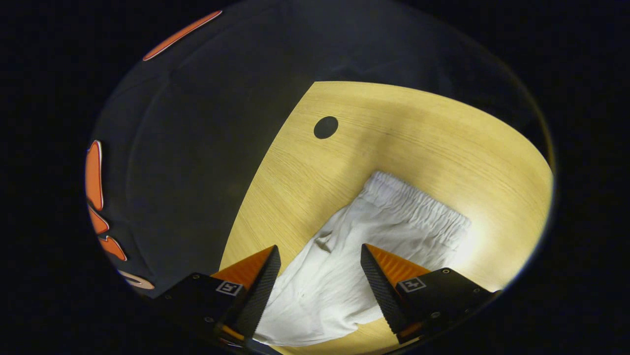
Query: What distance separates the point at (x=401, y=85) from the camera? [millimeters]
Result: 385
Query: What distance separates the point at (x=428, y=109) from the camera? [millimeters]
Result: 192
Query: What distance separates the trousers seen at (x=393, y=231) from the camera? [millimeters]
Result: 179
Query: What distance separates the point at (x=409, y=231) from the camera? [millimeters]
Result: 167
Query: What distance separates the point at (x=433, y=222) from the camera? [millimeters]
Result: 151
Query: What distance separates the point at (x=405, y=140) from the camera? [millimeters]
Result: 210
